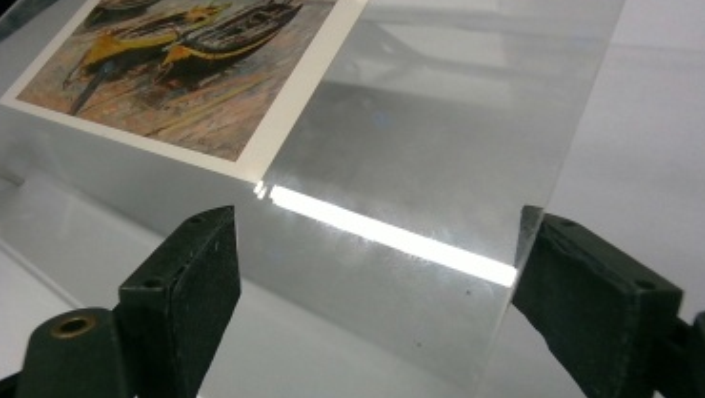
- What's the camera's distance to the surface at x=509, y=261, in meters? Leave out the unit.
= 0.156
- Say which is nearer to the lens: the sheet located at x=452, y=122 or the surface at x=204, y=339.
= surface at x=204, y=339
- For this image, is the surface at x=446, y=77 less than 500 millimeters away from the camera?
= yes
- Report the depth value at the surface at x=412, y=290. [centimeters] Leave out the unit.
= 15.9
